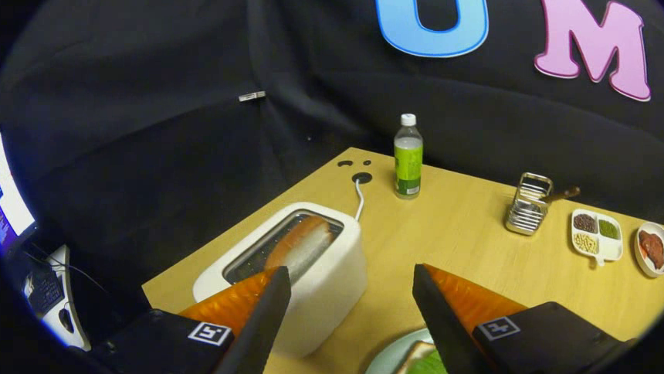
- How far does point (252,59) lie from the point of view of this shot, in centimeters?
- 75.4 centimeters
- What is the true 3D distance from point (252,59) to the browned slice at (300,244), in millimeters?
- 803 millimeters
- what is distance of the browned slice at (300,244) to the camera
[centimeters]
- 25.8 centimeters
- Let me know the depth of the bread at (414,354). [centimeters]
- 24.7 centimeters
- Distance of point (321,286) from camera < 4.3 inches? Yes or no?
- no
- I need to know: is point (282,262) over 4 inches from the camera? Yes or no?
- yes
